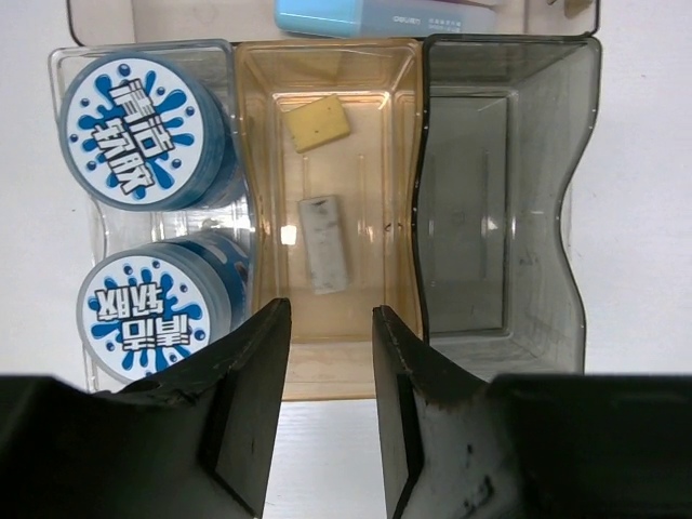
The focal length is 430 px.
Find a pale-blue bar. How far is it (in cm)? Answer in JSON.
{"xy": [380, 15], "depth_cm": 22.1}
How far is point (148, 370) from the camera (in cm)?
18.9
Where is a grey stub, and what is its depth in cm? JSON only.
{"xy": [322, 244], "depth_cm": 24.1}
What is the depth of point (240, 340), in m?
0.104
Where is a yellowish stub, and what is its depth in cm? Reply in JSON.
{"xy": [316, 122], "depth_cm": 23.2}
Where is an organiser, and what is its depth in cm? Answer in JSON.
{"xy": [413, 207], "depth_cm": 20.7}
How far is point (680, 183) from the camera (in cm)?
25.3
